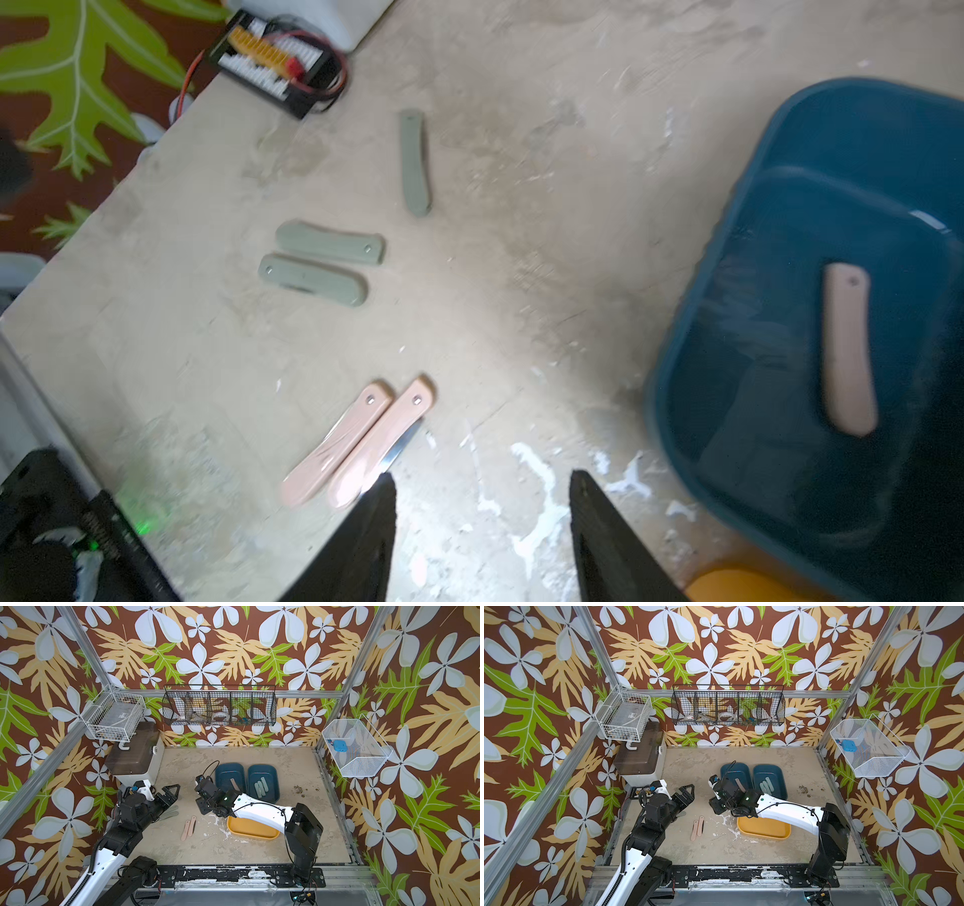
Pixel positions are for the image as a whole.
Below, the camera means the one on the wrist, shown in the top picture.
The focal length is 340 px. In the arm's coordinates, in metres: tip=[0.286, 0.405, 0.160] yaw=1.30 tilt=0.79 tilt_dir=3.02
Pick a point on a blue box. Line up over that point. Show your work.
Blue box: pixel (756, 339)
Spot straight below the gripper: (510, 449)
Offset right in the image ≈ 0.163 m
Offset up in the image ≈ 0.067 m
Image right, in the arm's axes = (cos(yaw), sin(yaw)) = (cos(1.30), sin(1.30)) = (0.267, 0.964)
Image up, in the arm's axes = (-sin(yaw), cos(yaw)) = (-0.964, 0.267)
Move = offset right * image right + offset up * image up = 0.163 * (0.267, 0.964) + 0.067 * (-0.964, 0.267) = (-0.021, 0.175) m
Target = tip + move = (0.286, 0.405) + (-0.021, 0.175) = (0.265, 0.580) m
Length of the move = sqrt((-0.021)^2 + 0.175^2) = 0.176 m
Lined up before the move (within 0.02 m)? 0.176 >= 0.02, so no
